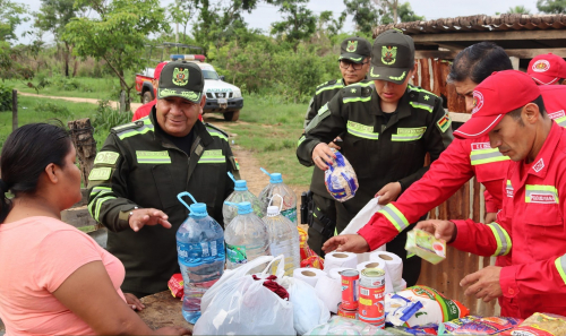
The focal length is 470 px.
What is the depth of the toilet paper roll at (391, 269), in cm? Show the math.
Endpoints: (374, 251), (403, 288)
Real size: about 23.9 cm
Size in pixels = sqrt((403 - 374)^2 + (288 - 251)^2) = 47 px
Depth = focal length * real size / size in pixels = 470 * 23.9 / 47 = 239.0 cm
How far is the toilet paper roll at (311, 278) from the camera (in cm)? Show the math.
Endpoints: (293, 276), (326, 273)
Real size: about 16.1 cm
Size in pixels = sqrt((326 - 293)^2 + (276 - 273)^2) = 33 px
Depth = focal length * real size / size in pixels = 470 * 16.1 / 33 = 229.3 cm
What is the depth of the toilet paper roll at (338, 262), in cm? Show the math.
Endpoints: (323, 262), (357, 257)
Real size: about 17.3 cm
Size in pixels = sqrt((357 - 323)^2 + (262 - 257)^2) = 34 px
Depth = focal length * real size / size in pixels = 470 * 17.3 / 34 = 239.1 cm
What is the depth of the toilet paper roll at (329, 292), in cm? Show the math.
Endpoints: (329, 276), (329, 311)
Real size: about 15.9 cm
Size in pixels = 311 - 276 = 35 px
Depth = focal length * real size / size in pixels = 470 * 15.9 / 35 = 213.5 cm
